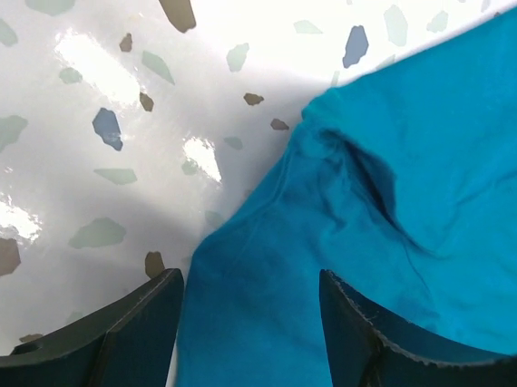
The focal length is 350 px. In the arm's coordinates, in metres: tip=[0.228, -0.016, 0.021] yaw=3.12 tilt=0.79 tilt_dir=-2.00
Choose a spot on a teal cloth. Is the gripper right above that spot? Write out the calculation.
Teal cloth: pixel (409, 187)
Going straight down, the gripper lands at: (238, 268)
Gap right in the image ~ 0.096 m
Gap up in the image ~ 0.037 m
Image right, in the arm's axes = (cos(yaw), sin(yaw)) = (cos(3.12), sin(3.12)) = (-1.000, 0.022)
Image up, in the arm's axes = (-sin(yaw), cos(yaw)) = (-0.022, -1.000)
Move = gap right * image right + gap up * image up = 0.096 * (-1.000, 0.022) + 0.037 * (-0.022, -1.000) = (-0.097, -0.035) m
Goal = tip + move = (0.228, -0.016) + (-0.097, -0.035) = (0.131, -0.051) m
Distance to move = sqrt((-0.097)**2 + (-0.035)**2) = 0.103 m
Lined up (within 0.02 m)? 0.103 >= 0.02, so no
